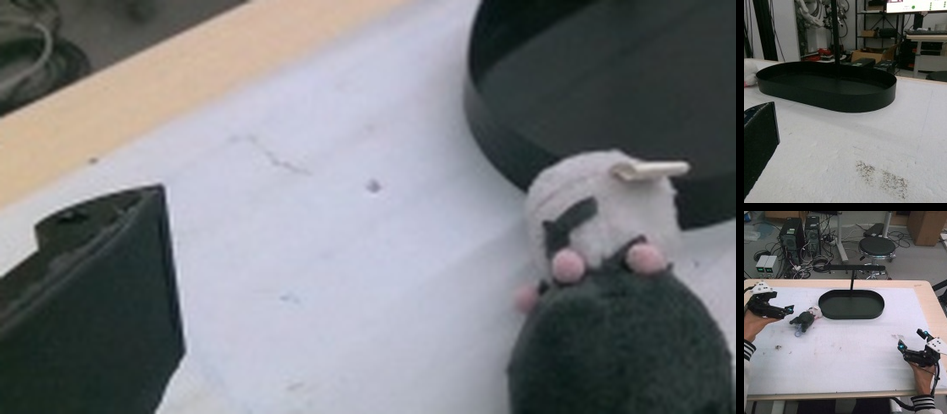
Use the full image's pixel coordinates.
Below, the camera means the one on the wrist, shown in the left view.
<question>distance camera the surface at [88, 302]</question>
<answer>roughly 7.7cm</answer>
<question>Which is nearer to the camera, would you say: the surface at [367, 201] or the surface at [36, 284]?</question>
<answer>the surface at [36, 284]</answer>
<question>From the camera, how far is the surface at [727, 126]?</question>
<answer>roughly 30.2cm</answer>
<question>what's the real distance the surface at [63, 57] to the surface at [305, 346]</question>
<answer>roughly 136.6cm</answer>
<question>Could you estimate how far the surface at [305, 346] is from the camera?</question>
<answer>roughly 26.4cm</answer>
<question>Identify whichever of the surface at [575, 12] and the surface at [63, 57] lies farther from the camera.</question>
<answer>the surface at [63, 57]</answer>
